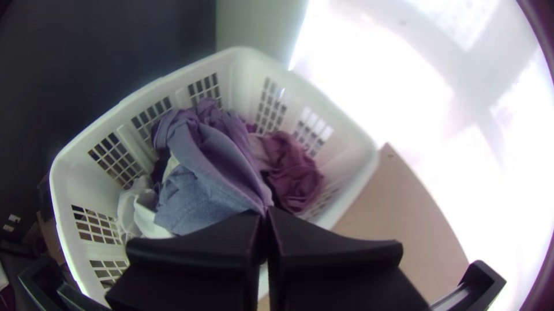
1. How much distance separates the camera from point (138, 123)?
369 mm
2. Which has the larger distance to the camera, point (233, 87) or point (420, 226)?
Point (233, 87)
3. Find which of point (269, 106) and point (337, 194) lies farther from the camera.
Point (269, 106)
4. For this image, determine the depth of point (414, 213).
292 mm
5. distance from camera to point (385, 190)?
305 mm
